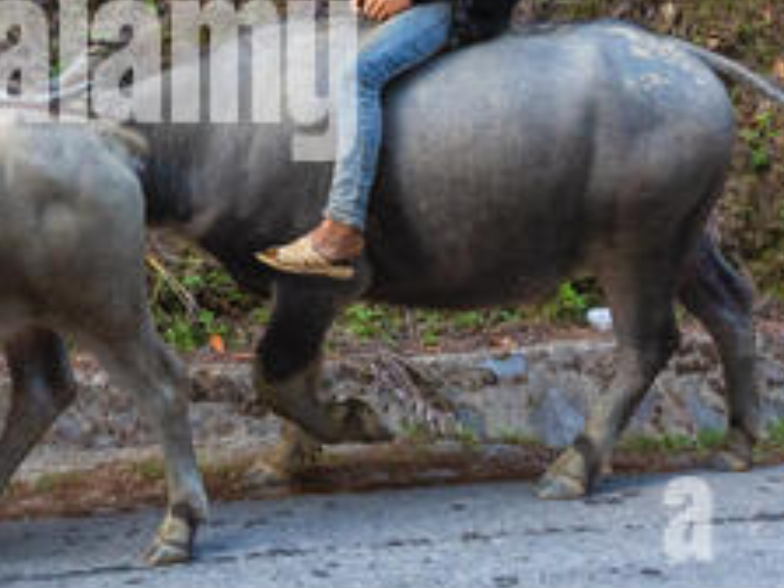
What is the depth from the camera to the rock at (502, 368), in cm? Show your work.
Edge pixels: (482, 369), (528, 362)
Physical size across the view ≈ 19.7 cm
Size in pixels = √((528 - 482)² + (369 - 362)²) = 47 px
Focal length ≈ 1700 px
Depth = focal length · physical size / size in pixels = 1700 · 19.7 / 47 = 712.6 cm
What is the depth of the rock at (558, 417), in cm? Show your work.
Edge pixels: (558, 388), (558, 448)
Physical size across the view ≈ 25.1 cm
Size in pixels = 448 - 388 = 60 px
Depth = focal length · physical size / size in pixels = 1700 · 25.1 / 60 = 711.2 cm
